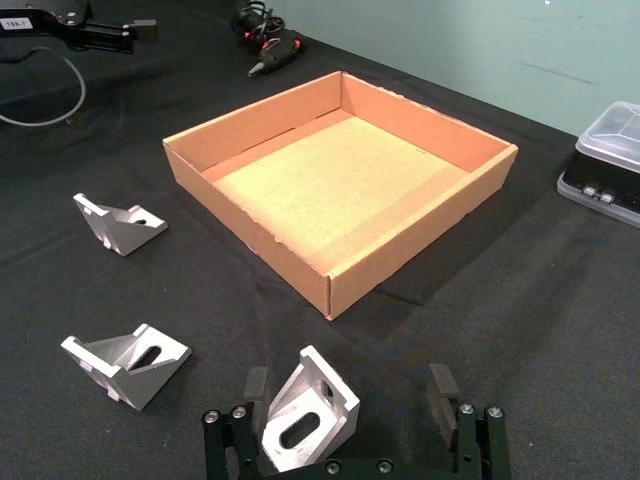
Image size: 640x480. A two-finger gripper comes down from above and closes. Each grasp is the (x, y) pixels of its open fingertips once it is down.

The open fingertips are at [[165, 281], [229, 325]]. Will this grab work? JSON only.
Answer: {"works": false, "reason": "misses"}

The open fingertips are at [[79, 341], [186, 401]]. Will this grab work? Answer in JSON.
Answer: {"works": true}

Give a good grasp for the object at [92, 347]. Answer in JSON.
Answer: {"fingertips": [[101, 338], [178, 384]]}

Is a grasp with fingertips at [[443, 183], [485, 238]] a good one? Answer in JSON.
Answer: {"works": false, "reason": "off_balance"}

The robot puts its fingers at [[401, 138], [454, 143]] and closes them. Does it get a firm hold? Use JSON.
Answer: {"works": false, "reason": "slips"}

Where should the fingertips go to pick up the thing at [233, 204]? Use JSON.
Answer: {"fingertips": [[411, 210], [467, 245]]}

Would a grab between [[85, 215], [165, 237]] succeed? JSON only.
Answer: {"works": true}

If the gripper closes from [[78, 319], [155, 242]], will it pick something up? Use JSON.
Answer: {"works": false, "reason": "misses"}

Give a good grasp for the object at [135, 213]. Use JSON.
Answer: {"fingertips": [[71, 234], [166, 233]]}

